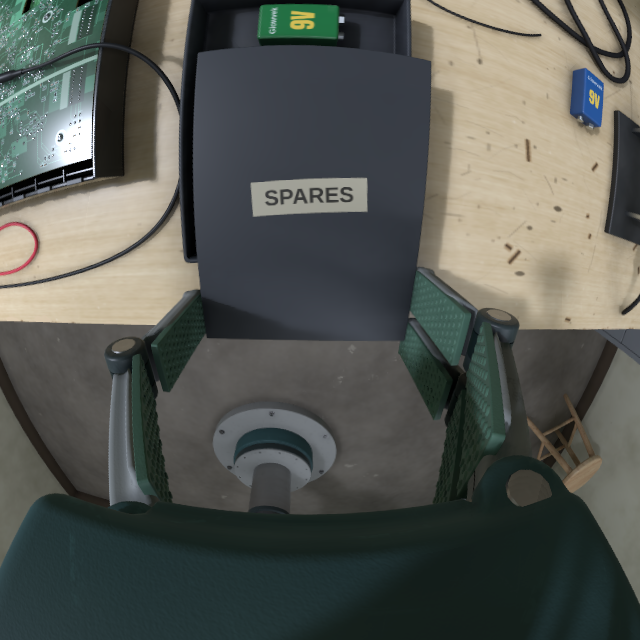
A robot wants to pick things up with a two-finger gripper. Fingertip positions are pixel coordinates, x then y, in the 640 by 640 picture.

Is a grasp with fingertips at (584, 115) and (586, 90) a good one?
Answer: No

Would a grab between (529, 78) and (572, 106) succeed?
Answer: No

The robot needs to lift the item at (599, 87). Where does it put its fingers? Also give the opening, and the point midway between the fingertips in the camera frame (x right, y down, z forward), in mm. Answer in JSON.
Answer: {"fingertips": [[568, 57], [588, 143]], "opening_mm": 75, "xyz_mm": [208, -176, 136]}

